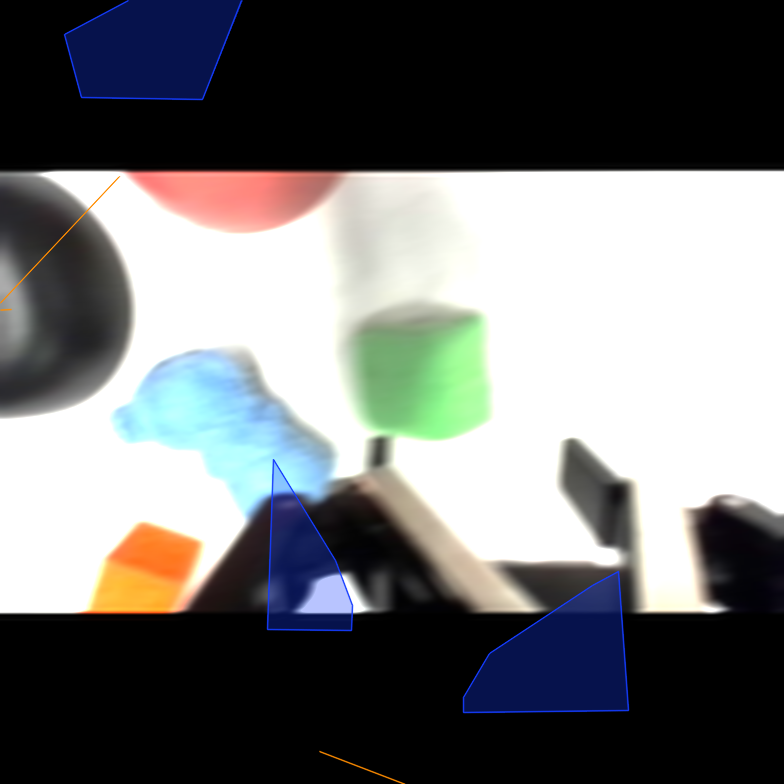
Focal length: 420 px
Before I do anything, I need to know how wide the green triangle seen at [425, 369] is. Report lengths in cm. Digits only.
9.5

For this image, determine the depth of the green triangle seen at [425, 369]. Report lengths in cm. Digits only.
27.7

